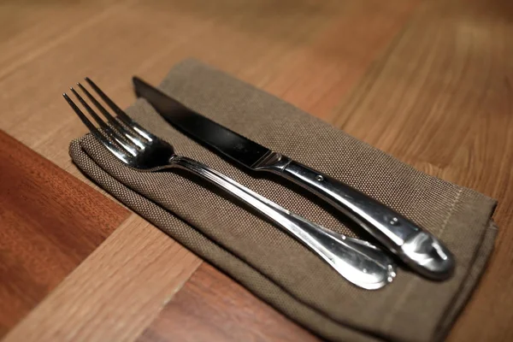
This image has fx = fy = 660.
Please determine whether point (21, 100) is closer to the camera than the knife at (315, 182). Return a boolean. False
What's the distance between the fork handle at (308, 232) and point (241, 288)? Approximately 0.043m
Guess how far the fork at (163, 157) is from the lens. Approximately 0.358m
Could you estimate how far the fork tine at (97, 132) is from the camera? Approximately 0.368m
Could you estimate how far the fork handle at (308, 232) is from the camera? Approximately 0.326m
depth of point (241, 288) Approximately 0.329m
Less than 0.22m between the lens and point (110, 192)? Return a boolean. False
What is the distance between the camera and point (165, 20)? Approximately 0.484m
